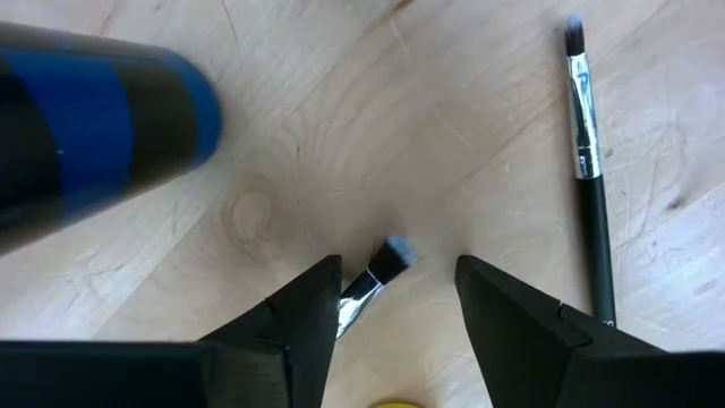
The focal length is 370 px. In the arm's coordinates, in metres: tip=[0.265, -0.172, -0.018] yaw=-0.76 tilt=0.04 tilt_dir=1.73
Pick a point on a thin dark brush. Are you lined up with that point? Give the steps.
Thin dark brush: at (383, 263)
Spot straight below the gripper: (399, 271)
Error right in the image ~ -0.006 m
Error up in the image ~ 0.004 m
Image right, in the arm's axes = (cos(yaw), sin(yaw)) = (cos(-0.76), sin(-0.76)) = (0.725, -0.689)
Image up, in the arm's axes = (-sin(yaw), cos(yaw)) = (0.689, 0.725)
Move = error right * image right + error up * image up = -0.006 * (0.725, -0.689) + 0.004 * (0.689, 0.725) = (-0.002, 0.007) m
Goal = tip + move = (0.265, -0.172) + (-0.002, 0.007) = (0.263, -0.165) m
Length of the move = sqrt((-0.002)**2 + 0.007**2) = 0.007 m
Lined up (within 0.02 m)? 0.007 < 0.02, so yes
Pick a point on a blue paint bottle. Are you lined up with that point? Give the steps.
Blue paint bottle: at (96, 119)
Spot straight below the gripper: (399, 271)
Error right in the image ~ -0.049 m
Error up in the image ~ 0.049 m
Image right, in the arm's axes = (cos(yaw), sin(yaw)) = (cos(-0.76), sin(-0.76)) = (0.725, -0.689)
Image up, in the arm's axes = (-sin(yaw), cos(yaw)) = (0.689, 0.725)
Move = error right * image right + error up * image up = -0.049 * (0.725, -0.689) + 0.049 * (0.689, 0.725) = (-0.002, 0.069) m
Goal = tip + move = (0.265, -0.172) + (-0.002, 0.069) = (0.263, -0.103) m
Length of the move = sqrt((-0.002)**2 + 0.069**2) = 0.069 m
Lined up (within 0.02 m)? 0.069 >= 0.02, so no
